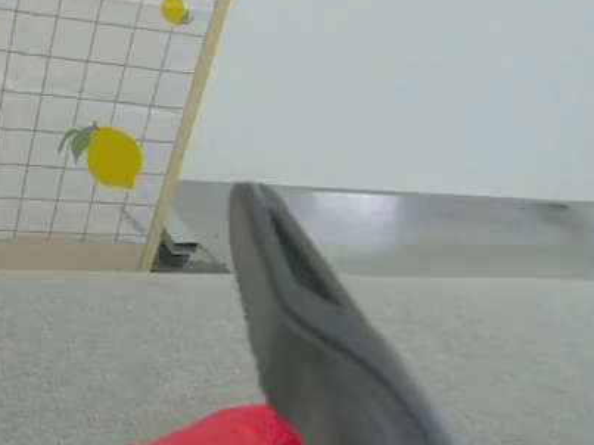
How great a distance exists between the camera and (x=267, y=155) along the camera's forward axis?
4.251ft

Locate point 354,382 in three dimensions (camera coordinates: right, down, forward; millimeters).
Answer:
(5, 17, 82)

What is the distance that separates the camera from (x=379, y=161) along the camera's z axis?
143.1cm

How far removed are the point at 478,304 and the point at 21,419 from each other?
36.3 cm

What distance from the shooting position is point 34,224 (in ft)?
3.053

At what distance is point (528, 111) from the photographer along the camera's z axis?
1.545 meters

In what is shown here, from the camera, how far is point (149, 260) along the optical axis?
1.061 m

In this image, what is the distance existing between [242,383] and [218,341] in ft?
0.116

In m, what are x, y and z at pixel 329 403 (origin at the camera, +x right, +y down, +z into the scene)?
(0.003, 0.019, 0.082)

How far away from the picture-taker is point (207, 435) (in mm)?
302

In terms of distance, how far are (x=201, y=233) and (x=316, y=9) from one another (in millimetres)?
412

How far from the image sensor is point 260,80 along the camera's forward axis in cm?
120.4

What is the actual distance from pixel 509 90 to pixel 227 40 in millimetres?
599

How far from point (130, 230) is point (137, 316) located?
62.6 cm

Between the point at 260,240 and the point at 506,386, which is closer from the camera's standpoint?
the point at 260,240

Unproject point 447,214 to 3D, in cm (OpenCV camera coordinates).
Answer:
(30.1, -2.3, 169.4)

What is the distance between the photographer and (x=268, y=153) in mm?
1298

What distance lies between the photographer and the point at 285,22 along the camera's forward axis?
1167 mm

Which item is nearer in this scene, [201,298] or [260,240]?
[260,240]

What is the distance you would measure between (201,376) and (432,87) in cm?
110.3
